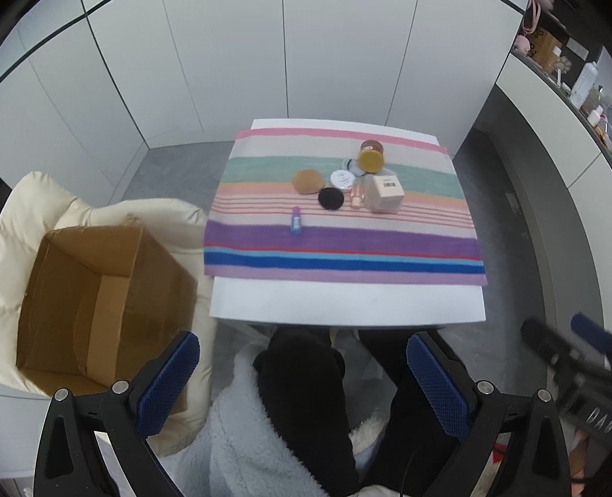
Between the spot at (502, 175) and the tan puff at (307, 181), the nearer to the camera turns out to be the tan puff at (307, 181).
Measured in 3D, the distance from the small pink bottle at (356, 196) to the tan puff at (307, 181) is 11cm.
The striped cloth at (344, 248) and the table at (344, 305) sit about 11cm from each other.
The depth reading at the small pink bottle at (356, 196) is 49cm.
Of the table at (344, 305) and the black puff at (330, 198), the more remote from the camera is the black puff.
